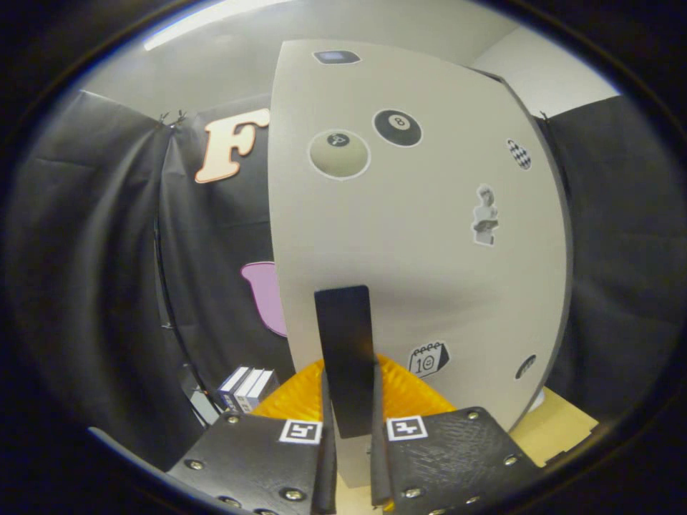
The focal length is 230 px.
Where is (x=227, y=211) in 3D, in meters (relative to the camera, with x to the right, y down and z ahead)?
(-0.375, -0.174, 0.684)

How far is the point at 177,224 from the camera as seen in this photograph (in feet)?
2.217

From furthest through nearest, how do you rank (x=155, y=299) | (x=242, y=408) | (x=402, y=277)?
1. (x=155, y=299)
2. (x=242, y=408)
3. (x=402, y=277)

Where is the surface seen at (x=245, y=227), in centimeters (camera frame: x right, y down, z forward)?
(-30.5, -11.1, 68.4)

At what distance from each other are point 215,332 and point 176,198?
1.866ft

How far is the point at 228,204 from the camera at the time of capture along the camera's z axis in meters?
0.684

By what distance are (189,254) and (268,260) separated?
0.973 feet

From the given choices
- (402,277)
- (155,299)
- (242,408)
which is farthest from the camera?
(155,299)

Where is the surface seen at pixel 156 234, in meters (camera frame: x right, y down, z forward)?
(-0.686, -0.103, 0.653)

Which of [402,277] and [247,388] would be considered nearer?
[402,277]

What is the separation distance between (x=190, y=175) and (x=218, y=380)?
874mm

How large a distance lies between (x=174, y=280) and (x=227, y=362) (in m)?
0.380

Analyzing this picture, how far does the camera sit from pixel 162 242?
66.4 centimetres

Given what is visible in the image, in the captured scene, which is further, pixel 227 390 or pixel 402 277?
pixel 227 390

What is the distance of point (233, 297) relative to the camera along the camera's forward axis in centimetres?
67.9

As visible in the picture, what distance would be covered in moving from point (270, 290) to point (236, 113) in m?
0.785

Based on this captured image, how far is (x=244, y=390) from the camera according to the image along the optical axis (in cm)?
45.4

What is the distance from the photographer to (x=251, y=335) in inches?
26.69

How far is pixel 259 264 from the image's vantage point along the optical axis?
0.676 meters

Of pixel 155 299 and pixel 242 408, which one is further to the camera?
pixel 155 299

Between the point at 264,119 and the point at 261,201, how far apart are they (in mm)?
372

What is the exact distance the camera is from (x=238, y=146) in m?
0.676

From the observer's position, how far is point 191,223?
68.0cm
